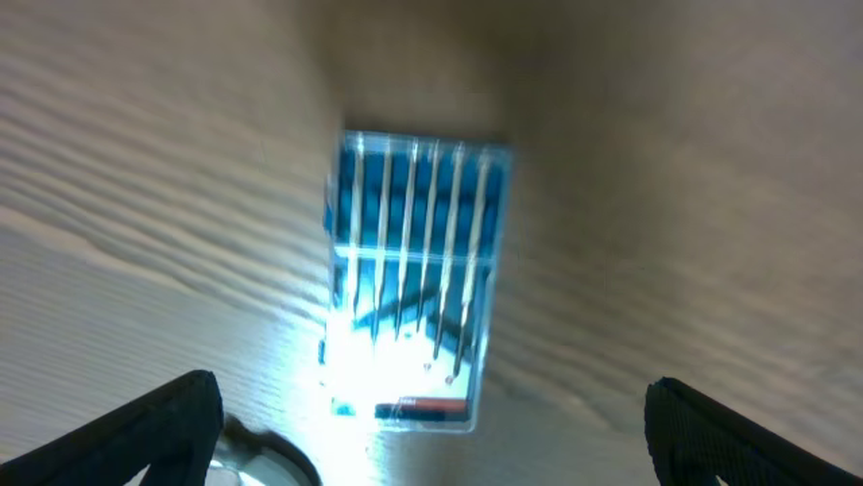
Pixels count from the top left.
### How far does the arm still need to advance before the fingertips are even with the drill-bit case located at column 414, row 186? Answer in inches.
About 4.1 in.

